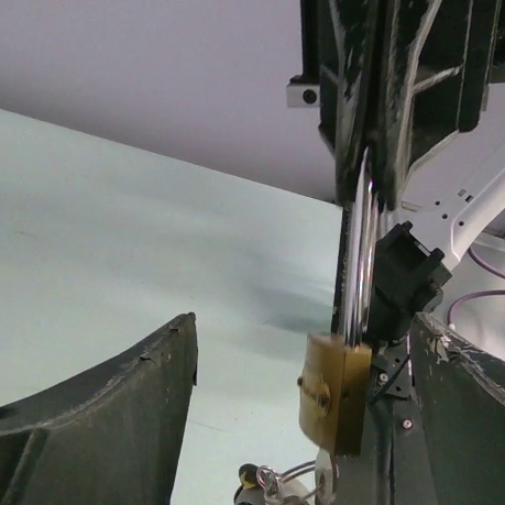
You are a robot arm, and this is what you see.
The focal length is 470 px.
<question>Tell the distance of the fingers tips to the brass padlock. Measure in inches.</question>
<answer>1.4 inches</answer>
